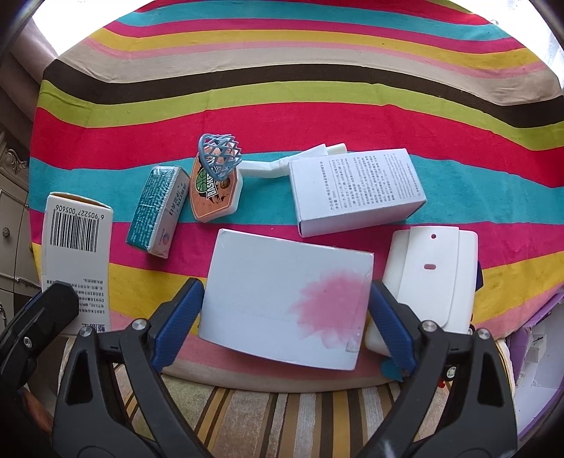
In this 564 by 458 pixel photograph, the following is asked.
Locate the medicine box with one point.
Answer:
[76,247]

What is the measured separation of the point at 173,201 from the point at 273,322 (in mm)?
115

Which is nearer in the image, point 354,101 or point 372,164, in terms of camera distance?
point 372,164

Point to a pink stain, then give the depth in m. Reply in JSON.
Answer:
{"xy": [333, 306], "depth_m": 0.101}

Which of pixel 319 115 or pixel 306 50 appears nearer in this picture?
pixel 319 115

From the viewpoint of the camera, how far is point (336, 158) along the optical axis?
0.429 ft

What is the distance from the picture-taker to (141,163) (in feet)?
0.636

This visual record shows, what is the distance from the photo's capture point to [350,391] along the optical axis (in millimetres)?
114

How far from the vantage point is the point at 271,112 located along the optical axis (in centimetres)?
20.0

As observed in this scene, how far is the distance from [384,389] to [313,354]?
0.079 metres

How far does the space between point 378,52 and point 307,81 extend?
0.157 m

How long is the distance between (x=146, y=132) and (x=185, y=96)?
68 millimetres

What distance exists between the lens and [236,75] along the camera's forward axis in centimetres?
23.0

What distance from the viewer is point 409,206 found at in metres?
0.121

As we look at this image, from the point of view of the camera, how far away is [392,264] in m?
0.123

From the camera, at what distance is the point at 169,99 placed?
0.223m

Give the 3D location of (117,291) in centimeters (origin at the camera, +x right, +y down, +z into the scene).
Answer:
(-15.6, 6.8, 14.8)

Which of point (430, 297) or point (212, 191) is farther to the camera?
point (212, 191)

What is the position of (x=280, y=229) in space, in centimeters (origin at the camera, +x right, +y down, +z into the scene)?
(-0.4, 0.7, 15.6)

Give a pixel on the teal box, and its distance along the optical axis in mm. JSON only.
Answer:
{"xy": [157, 208], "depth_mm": 140}
